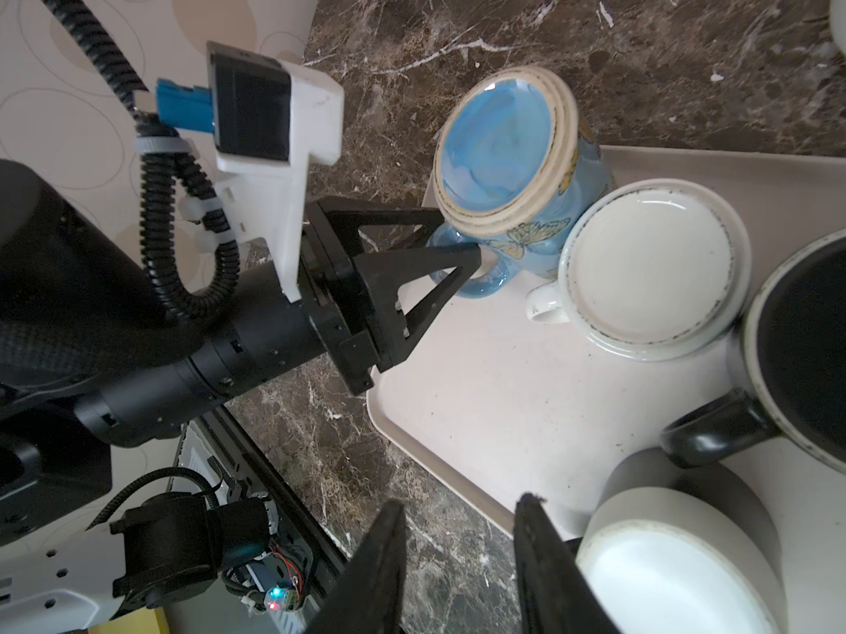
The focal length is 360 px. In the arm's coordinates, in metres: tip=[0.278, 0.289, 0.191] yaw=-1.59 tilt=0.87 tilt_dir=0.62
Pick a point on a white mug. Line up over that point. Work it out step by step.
White mug: pixel (652, 263)
Going straight down, the gripper lands at: (610, 437)
Gap right in the picture ≈ 0.042 m
Gap up in the picture ≈ 0.084 m
Picture right, in the arm's axes = (cos(yaw), sin(yaw)) = (cos(-1.59), sin(-1.59)) = (-0.019, -1.000)
Picture up, in the arm's axes = (-sin(yaw), cos(yaw)) = (1.000, -0.019)
Move = gap right × picture right + gap up × picture up = 0.042 × (-0.019, -1.000) + 0.084 × (1.000, -0.019) = (0.083, -0.044) m
Target = tip + move = (0.278, 0.289) + (0.083, -0.044) = (0.361, 0.245) m
Length of the move = √(0.083² + (-0.044)²) = 0.094 m
Lined up to begin with (within 0.02 m)? 0.094 ≥ 0.02, so no
